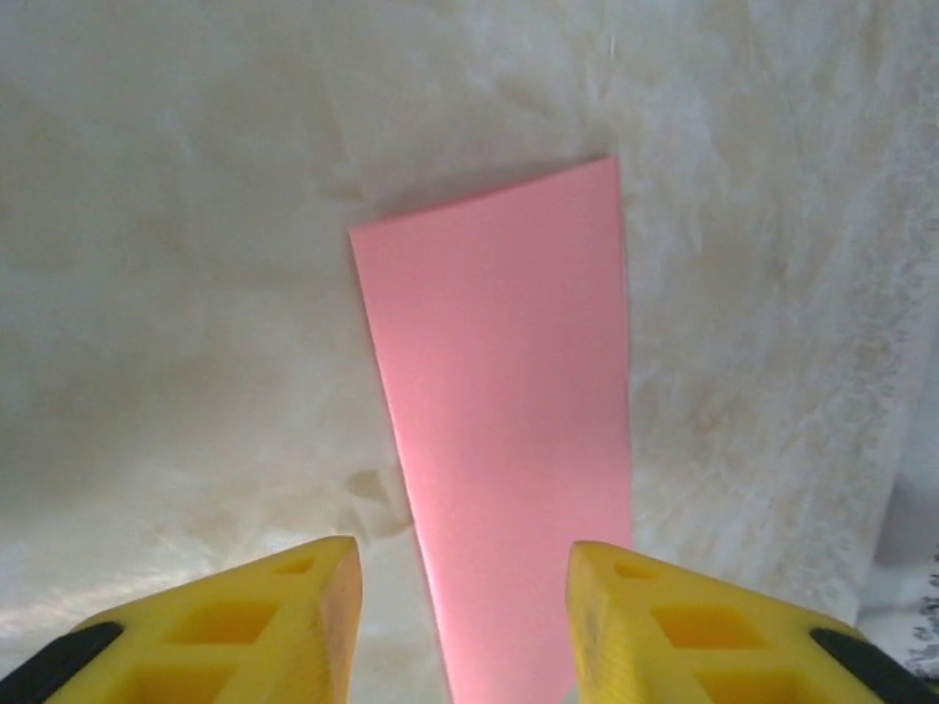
In the pointing direction, the distance still to close between the jaws and the sheet at (508,426) is 0.077 metres.
Measured sideways from the fingers, the position of the sheet at (508,426) is 0.013 metres right.
